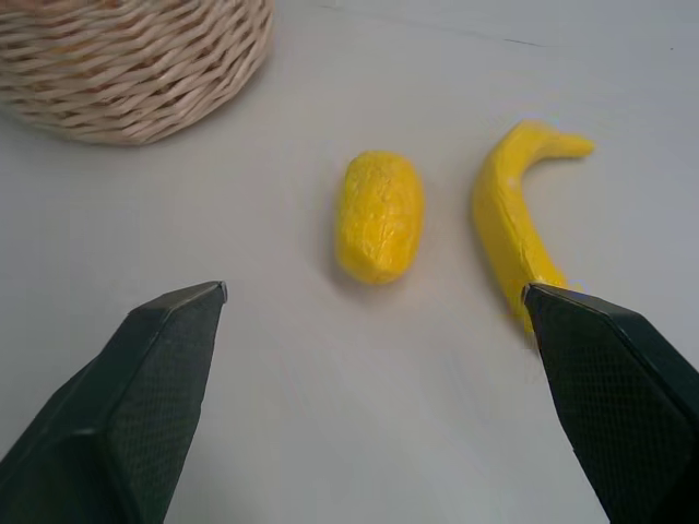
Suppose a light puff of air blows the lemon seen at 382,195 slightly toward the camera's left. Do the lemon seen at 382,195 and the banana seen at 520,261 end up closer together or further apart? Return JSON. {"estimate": "further apart"}
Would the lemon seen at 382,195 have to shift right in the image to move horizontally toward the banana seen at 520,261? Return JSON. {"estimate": "yes"}
